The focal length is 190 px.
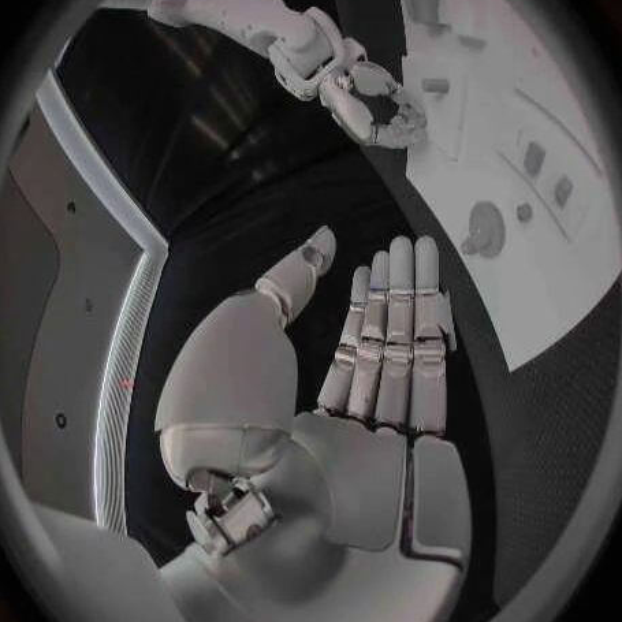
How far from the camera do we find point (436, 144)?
0.684 ft

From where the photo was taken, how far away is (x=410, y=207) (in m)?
0.350

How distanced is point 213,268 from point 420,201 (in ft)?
4.329

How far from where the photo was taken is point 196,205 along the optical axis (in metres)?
1.448

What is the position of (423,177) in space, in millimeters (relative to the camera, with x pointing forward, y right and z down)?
(275, 206, -195)

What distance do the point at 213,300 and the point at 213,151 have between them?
3.037ft

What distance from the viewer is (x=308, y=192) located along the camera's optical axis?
1.204 meters

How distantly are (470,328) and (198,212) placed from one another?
6.517 feet

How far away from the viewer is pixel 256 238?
3.944ft

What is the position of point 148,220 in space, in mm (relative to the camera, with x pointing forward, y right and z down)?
(1409, -1665, -739)

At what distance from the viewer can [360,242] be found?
3.132ft

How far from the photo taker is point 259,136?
3.594 ft

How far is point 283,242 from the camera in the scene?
1110mm

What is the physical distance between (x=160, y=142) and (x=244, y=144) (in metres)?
0.719

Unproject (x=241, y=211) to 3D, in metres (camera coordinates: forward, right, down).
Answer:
(1.380, -0.562, -0.646)

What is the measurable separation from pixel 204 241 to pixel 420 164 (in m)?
1.626

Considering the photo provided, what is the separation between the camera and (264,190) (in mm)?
1374

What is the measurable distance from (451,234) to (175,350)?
149.3 cm
